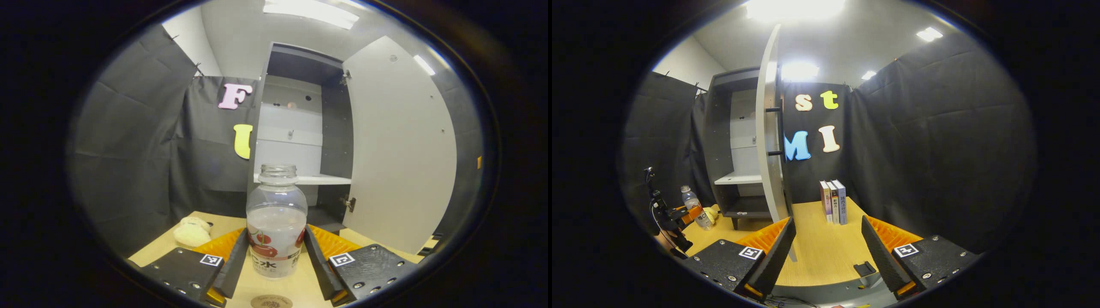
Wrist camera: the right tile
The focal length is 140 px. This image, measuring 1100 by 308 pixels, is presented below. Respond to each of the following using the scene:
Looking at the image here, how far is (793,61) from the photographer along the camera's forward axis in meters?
2.176

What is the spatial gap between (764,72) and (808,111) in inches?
46.82

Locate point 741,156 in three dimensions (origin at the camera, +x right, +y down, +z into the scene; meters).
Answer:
(-0.533, -0.006, 0.744)

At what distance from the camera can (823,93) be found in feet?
4.616

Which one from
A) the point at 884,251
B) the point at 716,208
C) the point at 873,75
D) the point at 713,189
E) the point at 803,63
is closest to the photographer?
the point at 884,251

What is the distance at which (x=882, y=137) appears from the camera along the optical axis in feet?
3.340

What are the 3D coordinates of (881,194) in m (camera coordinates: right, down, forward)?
(0.453, 0.349, 1.013)

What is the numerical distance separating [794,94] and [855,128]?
2.571ft

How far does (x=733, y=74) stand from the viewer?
444mm

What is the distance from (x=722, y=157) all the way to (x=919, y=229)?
50.79 inches

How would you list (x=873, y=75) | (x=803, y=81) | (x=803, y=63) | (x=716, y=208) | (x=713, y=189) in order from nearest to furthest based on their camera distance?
(x=713, y=189)
(x=716, y=208)
(x=873, y=75)
(x=803, y=81)
(x=803, y=63)

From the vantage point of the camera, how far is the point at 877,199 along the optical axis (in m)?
1.039

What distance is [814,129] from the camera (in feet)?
4.319

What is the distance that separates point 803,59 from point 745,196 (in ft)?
9.546

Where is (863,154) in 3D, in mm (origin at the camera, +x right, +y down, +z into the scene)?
(351, -27, 1241)

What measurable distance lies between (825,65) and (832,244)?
132.31 inches

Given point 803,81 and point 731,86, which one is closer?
point 731,86

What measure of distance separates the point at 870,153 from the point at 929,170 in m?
0.598

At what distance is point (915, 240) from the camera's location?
0.074 m

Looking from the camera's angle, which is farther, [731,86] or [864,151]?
[864,151]

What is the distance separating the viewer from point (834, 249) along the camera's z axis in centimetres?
45.0

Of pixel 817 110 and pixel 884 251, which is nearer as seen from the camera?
pixel 884 251

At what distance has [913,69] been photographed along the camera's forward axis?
0.576 m
